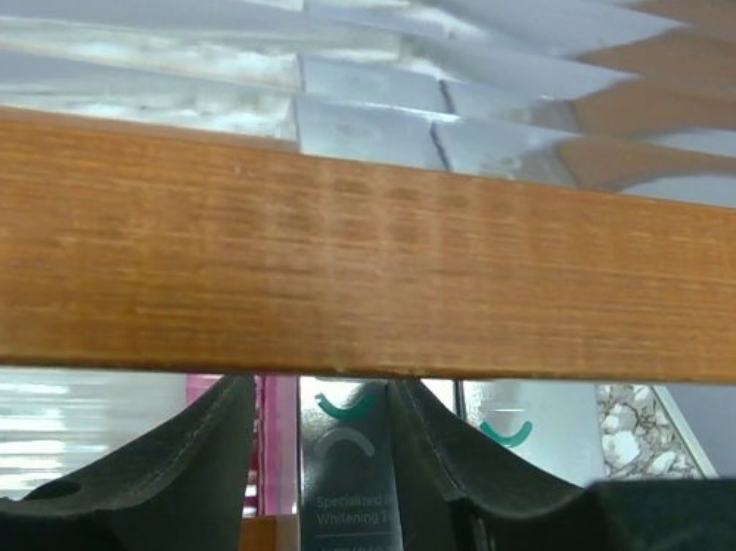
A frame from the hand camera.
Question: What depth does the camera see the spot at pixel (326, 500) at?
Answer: 13.3 cm

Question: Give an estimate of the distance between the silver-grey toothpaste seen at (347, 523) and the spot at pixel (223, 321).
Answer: 10.2 cm

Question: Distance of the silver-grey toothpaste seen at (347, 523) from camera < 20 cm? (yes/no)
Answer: yes

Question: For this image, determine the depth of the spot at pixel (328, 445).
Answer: 13.7 cm

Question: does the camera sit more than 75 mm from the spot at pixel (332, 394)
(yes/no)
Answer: yes

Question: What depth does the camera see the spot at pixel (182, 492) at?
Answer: 8.1 cm

